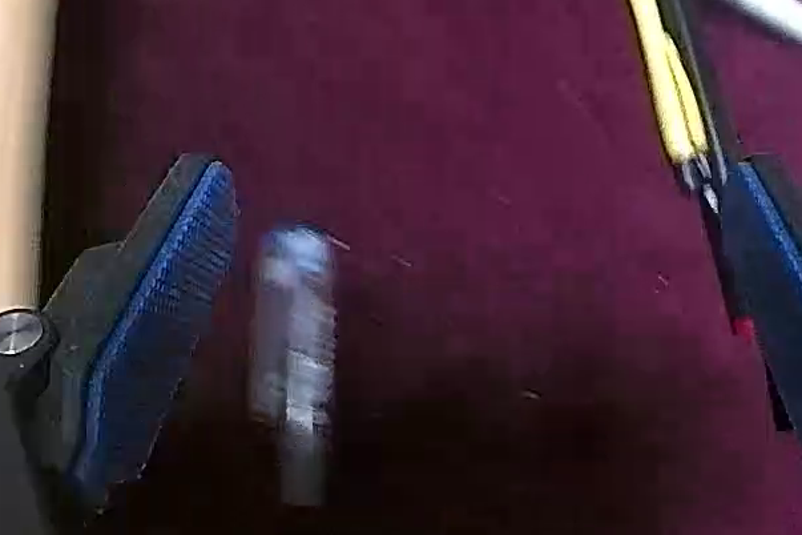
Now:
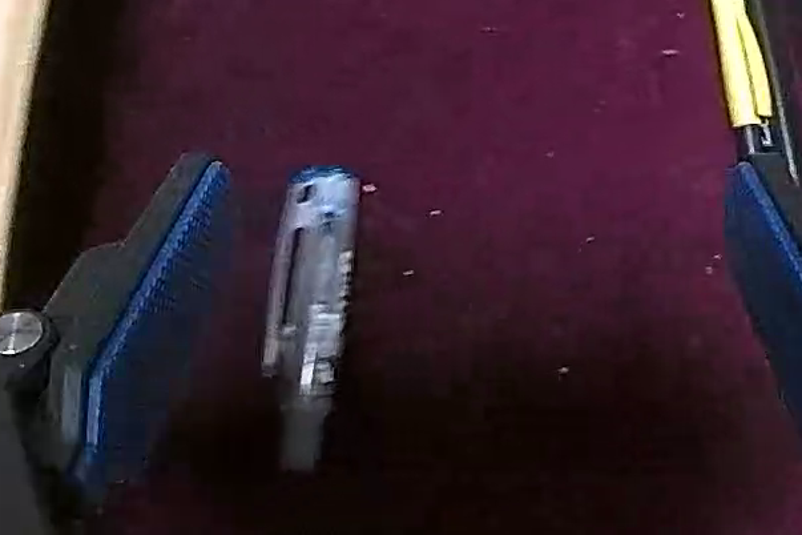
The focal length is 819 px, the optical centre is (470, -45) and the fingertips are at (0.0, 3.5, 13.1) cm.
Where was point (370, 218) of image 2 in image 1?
[343, 271]
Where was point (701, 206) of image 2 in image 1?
[644, 233]
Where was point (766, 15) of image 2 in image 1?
[695, 48]
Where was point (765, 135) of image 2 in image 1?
[702, 164]
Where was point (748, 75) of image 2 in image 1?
[680, 108]
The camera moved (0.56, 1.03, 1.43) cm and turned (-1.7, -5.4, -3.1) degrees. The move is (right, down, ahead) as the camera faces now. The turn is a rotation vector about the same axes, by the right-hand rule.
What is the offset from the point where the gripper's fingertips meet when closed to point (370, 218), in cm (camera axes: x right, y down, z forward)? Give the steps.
Match in image 1: (343, 271)
Lens distortion: too large to triangulate
Depth by eye ≈ 18.1 cm
Right of the camera ≈ -2.3 cm
Down from the camera ≈ 6.1 cm
From the fingertips = (right, down, depth) − fingertips = (-2.3, 6.1, 18.1) − (0.0, 3.5, 13.1) = (-2.3, 2.6, 5.0) cm
If I closed now, would that point be between the fingertips? no
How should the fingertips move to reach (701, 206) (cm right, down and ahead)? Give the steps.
Match in image 1: (644, 233)
Lens distortion: too large to triangulate
Depth by eye ≈ 22.2 cm
Right of the camera ≈ 6.7 cm
Down from the camera ≈ 7.2 cm
From the fingertips = (right, down, depth) − fingertips = (6.7, 7.2, 22.2) − (0.0, 3.5, 13.1) = (6.7, 3.7, 9.1) cm
If I closed now, would that point be between the fingertips? no
